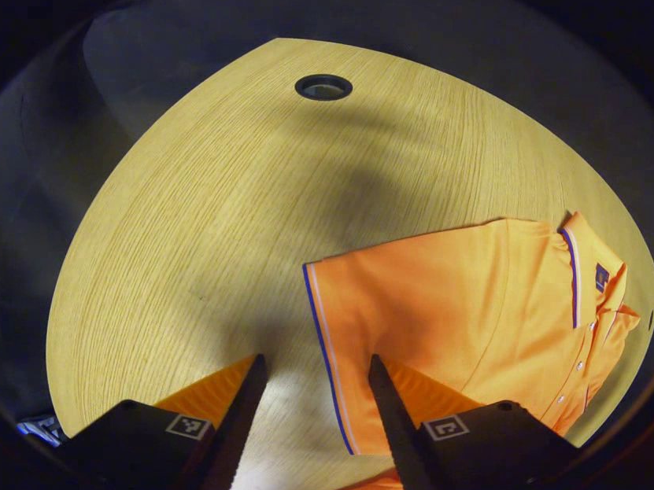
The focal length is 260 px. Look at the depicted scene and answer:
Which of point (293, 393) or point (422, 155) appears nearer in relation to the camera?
point (293, 393)

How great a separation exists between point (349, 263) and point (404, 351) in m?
0.077

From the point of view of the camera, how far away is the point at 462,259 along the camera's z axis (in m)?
0.164

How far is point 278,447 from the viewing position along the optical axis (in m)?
0.126

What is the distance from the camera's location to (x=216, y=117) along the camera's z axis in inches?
7.79

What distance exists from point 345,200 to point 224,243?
0.090 metres

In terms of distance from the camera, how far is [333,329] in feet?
0.492

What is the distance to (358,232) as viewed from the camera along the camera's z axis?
0.168 metres

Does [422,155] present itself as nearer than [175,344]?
No

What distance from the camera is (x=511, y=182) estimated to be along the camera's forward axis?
0.584 feet

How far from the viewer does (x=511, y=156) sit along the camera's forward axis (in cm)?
18.7

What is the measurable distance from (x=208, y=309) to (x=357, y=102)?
0.236m

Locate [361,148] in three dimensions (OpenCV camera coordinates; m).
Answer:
(0.028, -0.087, 0.185)

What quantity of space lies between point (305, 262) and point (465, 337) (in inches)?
5.10

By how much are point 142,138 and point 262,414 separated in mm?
313

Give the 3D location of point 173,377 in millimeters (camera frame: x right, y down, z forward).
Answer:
(-113, 110, 136)

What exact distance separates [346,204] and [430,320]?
0.107 metres

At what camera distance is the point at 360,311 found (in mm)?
154

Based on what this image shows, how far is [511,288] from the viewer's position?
158 mm

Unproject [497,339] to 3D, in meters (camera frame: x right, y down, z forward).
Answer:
(0.132, 0.079, 0.147)
